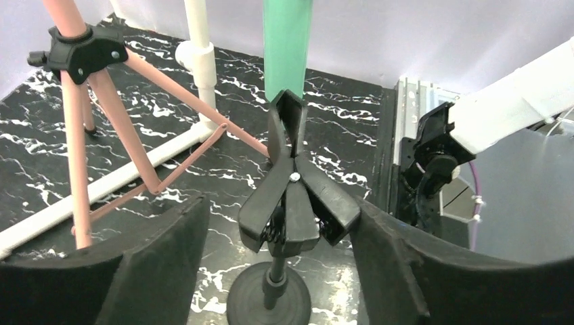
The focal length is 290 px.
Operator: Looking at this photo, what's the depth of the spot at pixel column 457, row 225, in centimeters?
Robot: 47.1 centimeters
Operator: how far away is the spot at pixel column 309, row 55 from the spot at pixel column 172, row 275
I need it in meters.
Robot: 0.660 meters
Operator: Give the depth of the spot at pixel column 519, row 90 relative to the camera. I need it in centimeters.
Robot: 32.2 centimeters
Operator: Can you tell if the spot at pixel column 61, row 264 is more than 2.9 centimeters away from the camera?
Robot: yes
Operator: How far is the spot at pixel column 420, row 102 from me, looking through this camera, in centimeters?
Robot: 63.6 centimeters
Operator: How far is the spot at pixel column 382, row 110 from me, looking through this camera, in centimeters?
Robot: 62.4 centimeters
